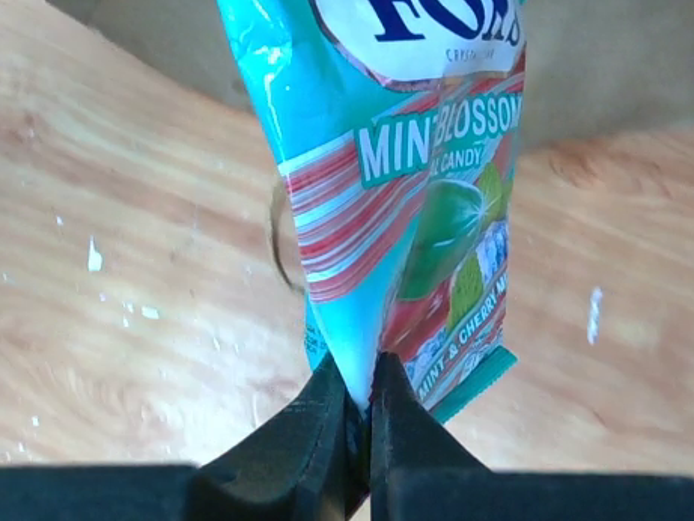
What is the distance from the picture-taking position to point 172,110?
318 millimetres

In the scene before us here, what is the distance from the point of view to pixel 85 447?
0.968 feet

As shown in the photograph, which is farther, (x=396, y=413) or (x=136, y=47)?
(x=136, y=47)

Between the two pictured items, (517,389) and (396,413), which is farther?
(517,389)

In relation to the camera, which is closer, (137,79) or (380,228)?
(380,228)

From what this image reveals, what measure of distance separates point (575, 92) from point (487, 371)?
0.503 feet

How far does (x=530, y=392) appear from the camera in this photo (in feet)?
0.894

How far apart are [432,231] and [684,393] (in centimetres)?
20.1

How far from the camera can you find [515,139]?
15.3cm

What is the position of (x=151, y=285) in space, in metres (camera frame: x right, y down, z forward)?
(-0.099, 0.013, 0.304)

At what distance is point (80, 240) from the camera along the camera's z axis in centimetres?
31.3

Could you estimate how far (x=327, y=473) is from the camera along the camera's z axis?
0.075 m

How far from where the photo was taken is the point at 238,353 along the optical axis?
29.3 cm

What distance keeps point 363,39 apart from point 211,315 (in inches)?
8.57

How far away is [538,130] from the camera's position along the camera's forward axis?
10.69 inches

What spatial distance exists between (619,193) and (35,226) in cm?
29.9

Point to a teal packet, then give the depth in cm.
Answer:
(395, 158), 11.0 cm

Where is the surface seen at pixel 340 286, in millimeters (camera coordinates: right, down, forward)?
(-1, 5, 106)
